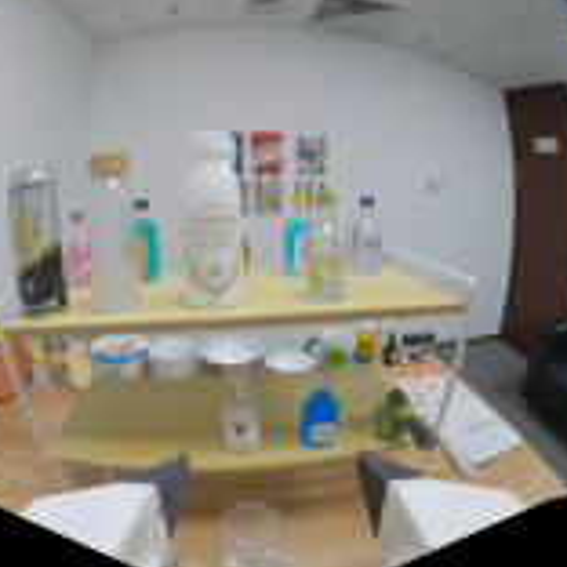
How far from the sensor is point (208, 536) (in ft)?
1.065

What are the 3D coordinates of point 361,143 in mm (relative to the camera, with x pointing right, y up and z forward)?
(554, 987, 2032)

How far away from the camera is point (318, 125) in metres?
1.958

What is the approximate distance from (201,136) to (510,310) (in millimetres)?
3238

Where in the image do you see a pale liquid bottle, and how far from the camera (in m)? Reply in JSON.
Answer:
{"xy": [325, 252], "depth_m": 0.270}

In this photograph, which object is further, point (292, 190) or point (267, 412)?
point (292, 190)

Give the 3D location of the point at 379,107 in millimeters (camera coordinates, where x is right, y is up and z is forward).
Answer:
(714, 1298, 1986)

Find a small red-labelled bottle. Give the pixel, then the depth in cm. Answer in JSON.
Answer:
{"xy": [241, 423], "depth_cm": 29.7}

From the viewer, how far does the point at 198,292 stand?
25.8 cm

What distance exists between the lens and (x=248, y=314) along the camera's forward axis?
25.3cm

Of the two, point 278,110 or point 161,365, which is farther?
point 278,110

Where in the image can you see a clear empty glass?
(252, 539)

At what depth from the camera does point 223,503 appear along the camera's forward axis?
1.278 ft

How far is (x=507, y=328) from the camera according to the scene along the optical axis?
2.540 metres

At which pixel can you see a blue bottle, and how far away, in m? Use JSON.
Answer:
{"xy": [321, 419], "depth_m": 0.310}

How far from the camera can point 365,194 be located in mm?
2121

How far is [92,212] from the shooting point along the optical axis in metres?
0.231

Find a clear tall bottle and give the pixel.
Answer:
(114, 234)

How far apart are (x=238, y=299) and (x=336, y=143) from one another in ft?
6.661

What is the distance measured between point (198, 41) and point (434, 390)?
2.399m

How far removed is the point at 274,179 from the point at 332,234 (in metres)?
1.845

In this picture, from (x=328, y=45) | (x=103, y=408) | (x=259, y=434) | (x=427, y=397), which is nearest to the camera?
(x=259, y=434)

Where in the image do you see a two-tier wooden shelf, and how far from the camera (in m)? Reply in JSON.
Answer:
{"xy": [267, 310], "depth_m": 0.262}
